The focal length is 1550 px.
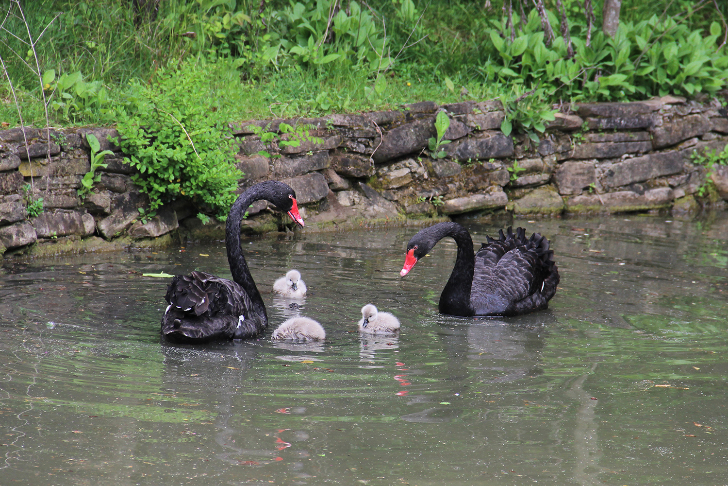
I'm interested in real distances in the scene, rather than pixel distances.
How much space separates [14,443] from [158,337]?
11.0ft

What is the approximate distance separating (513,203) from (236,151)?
5964 millimetres

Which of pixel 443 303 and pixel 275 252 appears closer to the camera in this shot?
pixel 443 303

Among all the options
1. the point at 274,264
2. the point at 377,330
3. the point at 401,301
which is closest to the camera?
the point at 377,330

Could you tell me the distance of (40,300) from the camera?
11211 mm

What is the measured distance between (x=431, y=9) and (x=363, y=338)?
52.4 ft

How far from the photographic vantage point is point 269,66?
20359mm

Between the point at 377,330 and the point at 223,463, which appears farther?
the point at 377,330

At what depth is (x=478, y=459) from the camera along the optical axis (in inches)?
257

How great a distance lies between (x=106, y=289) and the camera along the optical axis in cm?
1209

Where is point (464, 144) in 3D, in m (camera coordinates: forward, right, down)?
(19.97, 1.29, -1.26)

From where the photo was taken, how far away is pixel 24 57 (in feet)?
54.8

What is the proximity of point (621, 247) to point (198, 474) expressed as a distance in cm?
1135

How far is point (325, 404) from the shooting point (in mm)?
7645

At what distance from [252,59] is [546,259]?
27.0 ft

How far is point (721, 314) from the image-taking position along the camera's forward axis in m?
11.5

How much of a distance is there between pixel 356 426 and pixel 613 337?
366 centimetres

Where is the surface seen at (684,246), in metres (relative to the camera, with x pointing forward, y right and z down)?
(17.11, 3.53, 0.03)

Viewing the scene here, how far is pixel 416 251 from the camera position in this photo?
11.2m

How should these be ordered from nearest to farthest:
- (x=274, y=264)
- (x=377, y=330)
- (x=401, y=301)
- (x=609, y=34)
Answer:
(x=377, y=330)
(x=401, y=301)
(x=274, y=264)
(x=609, y=34)

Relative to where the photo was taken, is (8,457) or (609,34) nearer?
(8,457)

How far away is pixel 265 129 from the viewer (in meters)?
17.1

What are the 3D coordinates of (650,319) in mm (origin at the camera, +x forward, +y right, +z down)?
(11289, 2081, 553)
